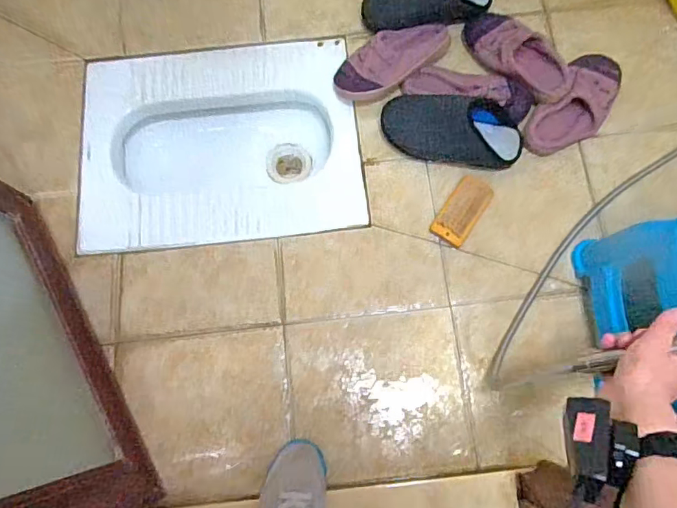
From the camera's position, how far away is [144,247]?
91.2cm

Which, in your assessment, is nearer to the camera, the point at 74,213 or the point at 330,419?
the point at 330,419

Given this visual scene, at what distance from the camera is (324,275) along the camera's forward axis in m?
0.902

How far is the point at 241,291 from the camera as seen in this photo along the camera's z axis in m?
0.890

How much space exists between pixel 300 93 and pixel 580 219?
0.596m

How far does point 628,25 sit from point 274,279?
0.886 m

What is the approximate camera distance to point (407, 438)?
0.815 meters

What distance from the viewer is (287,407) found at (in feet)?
2.748

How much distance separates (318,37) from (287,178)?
11.76 inches

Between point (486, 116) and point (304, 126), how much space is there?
1.335ft

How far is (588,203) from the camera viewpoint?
3.014ft

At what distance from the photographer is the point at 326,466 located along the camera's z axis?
2.640 ft

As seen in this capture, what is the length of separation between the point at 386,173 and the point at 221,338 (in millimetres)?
430

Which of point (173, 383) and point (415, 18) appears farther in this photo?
point (415, 18)

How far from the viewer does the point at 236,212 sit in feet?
3.061

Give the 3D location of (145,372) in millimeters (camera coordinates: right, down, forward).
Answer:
(-328, 201, 851)

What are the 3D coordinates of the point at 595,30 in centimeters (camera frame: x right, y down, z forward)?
(53.4, -46.3, 101.9)

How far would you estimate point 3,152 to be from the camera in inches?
36.19

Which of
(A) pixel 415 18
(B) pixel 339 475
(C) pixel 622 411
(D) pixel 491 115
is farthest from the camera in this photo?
(A) pixel 415 18

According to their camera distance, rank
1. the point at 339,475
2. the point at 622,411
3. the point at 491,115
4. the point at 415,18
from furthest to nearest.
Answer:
the point at 415,18 → the point at 491,115 → the point at 339,475 → the point at 622,411

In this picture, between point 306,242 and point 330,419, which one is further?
point 306,242

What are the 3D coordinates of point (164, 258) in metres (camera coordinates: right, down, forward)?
(-0.316, 0.008, 0.906)

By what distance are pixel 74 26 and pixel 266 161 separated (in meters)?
0.455
